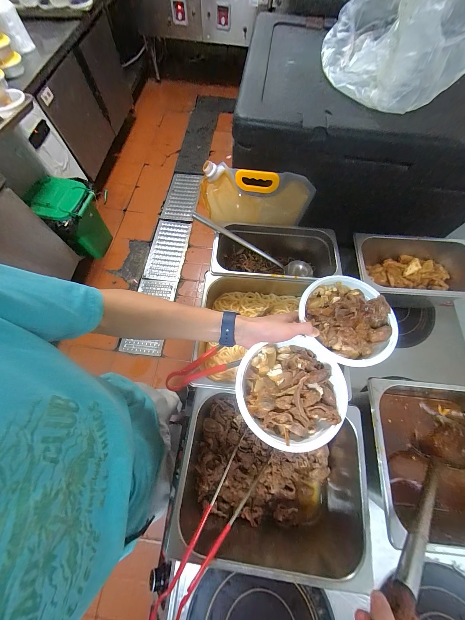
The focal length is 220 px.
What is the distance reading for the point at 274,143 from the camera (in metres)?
0.489

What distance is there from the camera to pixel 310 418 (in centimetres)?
34.1

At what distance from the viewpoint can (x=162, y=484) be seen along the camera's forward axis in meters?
0.512

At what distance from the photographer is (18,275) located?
10.10 inches

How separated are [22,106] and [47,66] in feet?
3.441

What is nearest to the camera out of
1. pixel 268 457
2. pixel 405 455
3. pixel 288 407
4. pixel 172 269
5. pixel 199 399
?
pixel 288 407

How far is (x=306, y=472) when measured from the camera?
0.491 m

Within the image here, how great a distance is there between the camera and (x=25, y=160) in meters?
1.401

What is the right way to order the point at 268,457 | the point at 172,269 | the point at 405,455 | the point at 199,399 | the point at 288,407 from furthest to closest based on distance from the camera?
the point at 172,269 → the point at 405,455 → the point at 268,457 → the point at 199,399 → the point at 288,407

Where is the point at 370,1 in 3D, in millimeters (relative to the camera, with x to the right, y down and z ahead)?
(351, -785, 558)

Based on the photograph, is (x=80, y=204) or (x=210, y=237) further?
(x=210, y=237)

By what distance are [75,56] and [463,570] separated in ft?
10.953

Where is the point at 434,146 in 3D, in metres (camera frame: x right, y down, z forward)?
(0.420, -0.340, 0.455)

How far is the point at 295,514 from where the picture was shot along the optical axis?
45.0cm

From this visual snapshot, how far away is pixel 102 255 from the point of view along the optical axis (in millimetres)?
1779

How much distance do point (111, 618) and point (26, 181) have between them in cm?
244.5

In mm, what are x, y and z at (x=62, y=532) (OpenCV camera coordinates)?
(-170, 222, 218)

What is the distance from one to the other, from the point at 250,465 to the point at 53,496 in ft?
1.206

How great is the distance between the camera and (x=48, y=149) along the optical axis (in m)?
1.458

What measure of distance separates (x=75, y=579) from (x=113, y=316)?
0.958 ft

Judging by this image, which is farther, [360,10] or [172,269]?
[172,269]

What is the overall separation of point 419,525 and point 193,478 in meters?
0.389

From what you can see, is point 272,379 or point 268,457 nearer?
point 272,379
